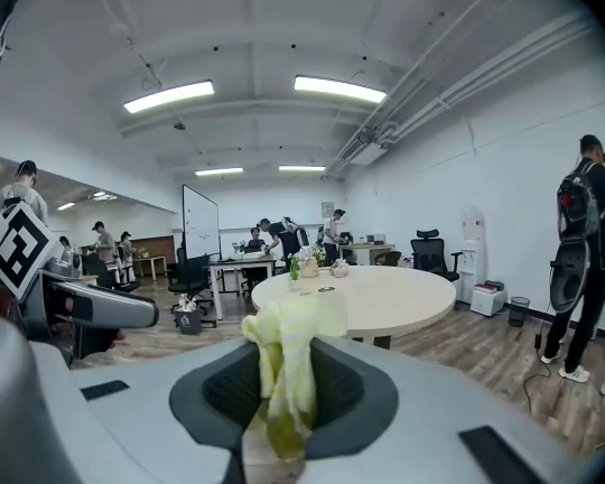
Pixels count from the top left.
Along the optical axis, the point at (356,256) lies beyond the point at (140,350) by 363 centimeters.
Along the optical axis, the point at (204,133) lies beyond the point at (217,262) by 117 centimeters.
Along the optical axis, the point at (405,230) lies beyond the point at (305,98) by 75 centimeters.
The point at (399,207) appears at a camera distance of 362 centimeters.
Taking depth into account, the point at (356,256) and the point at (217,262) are 379 centimeters apart.
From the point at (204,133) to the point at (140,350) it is 430 centimeters.
